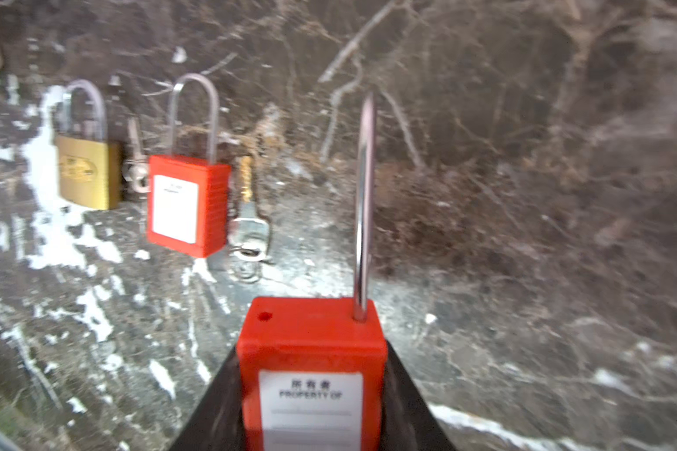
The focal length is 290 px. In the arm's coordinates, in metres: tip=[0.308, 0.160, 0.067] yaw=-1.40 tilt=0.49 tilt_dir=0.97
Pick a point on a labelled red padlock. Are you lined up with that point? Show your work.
Labelled red padlock: at (312, 344)
Going straight down, the gripper lands at: (305, 358)
Error right in the picture ≈ 0.008 m
Error up in the picture ≈ 0.017 m
Picture right, in the arm's axes = (cos(yaw), sin(yaw)) = (cos(-1.40), sin(-1.40)) = (0.170, -0.985)
Picture up, in the arm's axes = (-sin(yaw), cos(yaw)) = (0.985, 0.170)
Move = error right × picture right + error up × picture up = 0.008 × (0.170, -0.985) + 0.017 × (0.985, 0.170) = (0.018, -0.005) m
New position = tip + move = (0.308, 0.160) + (0.018, -0.005) = (0.326, 0.155) m
Length of the move = √(0.018² + (-0.005)²) = 0.019 m
Lined up (within 0.02 m)? 0.019 < 0.02, so yes
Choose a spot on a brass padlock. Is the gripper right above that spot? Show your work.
Brass padlock: at (89, 158)
Going straight down, the gripper lands at: (305, 358)
Error right in the picture ≈ -0.154 m
Error up in the picture ≈ 0.057 m
Picture right, in the arm's axes = (cos(yaw), sin(yaw)) = (cos(-1.40), sin(-1.40)) = (0.170, -0.985)
Picture up, in the arm's axes = (-sin(yaw), cos(yaw)) = (0.985, 0.170)
Move = error right × picture right + error up × picture up = -0.154 × (0.170, -0.985) + 0.057 × (0.985, 0.170) = (0.030, 0.161) m
New position = tip + move = (0.308, 0.160) + (0.030, 0.161) = (0.338, 0.321) m
Length of the move = √(0.030² + 0.161²) = 0.164 m
Lined up (within 0.02 m)? 0.164 ≥ 0.02, so no
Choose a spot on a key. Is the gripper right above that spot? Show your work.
Key: at (248, 237)
Going straight down, the gripper lands at: (305, 358)
Error right in the picture ≈ -0.055 m
Error up in the picture ≈ 0.017 m
Picture right, in the arm's axes = (cos(yaw), sin(yaw)) = (cos(-1.40), sin(-1.40)) = (0.170, -0.985)
Picture up, in the arm's axes = (-sin(yaw), cos(yaw)) = (0.985, 0.170)
Move = error right × picture right + error up × picture up = -0.055 × (0.170, -0.985) + 0.017 × (0.985, 0.170) = (0.007, 0.057) m
New position = tip + move = (0.308, 0.160) + (0.007, 0.057) = (0.315, 0.217) m
Length of the move = √(0.007² + 0.057²) = 0.057 m
Lined up (within 0.02 m)? 0.057 ≥ 0.02, so no
